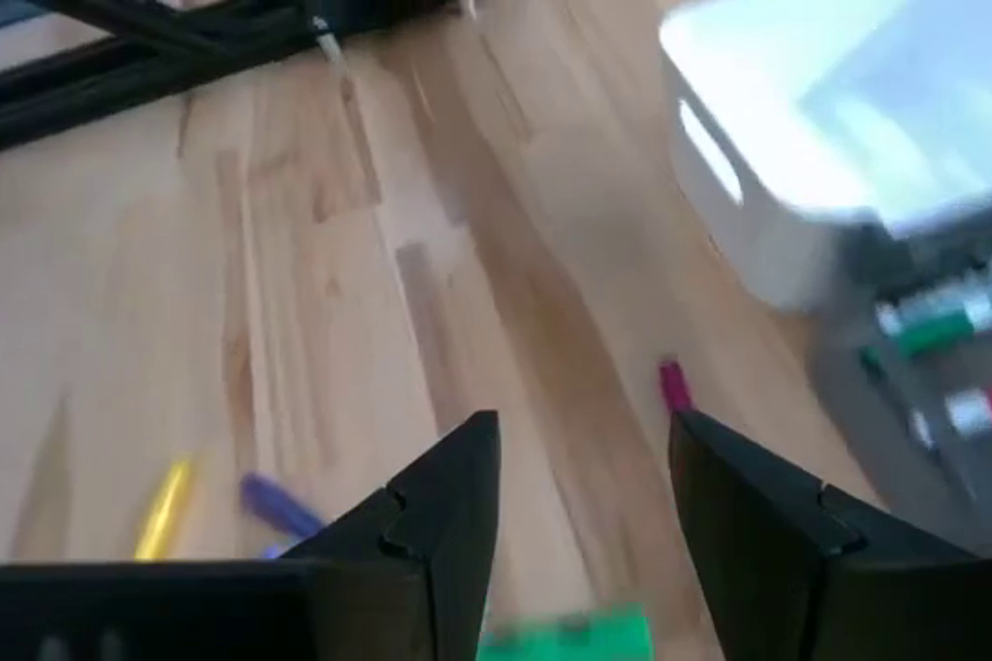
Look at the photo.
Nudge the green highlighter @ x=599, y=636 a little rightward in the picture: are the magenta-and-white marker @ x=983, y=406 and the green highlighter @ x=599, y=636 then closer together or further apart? Closer together.
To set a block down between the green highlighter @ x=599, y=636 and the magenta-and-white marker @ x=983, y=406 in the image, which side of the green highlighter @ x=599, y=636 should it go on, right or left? Right.
